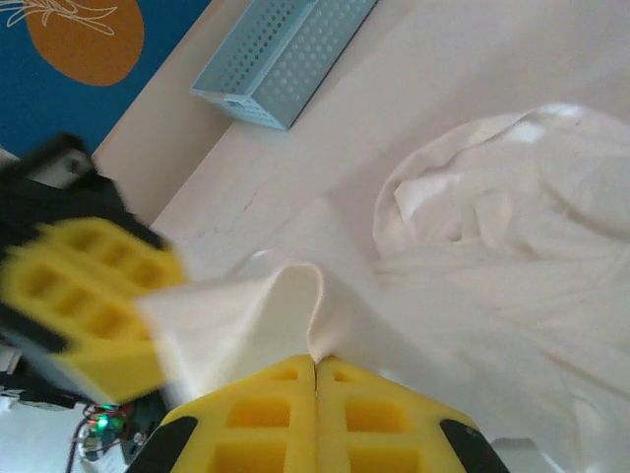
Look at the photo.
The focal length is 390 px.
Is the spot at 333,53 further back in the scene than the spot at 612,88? yep
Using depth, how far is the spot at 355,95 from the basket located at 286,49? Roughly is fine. 108 mm
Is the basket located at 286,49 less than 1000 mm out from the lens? yep
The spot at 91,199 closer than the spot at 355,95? yep
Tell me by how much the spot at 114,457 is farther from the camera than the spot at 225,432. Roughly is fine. 396 mm
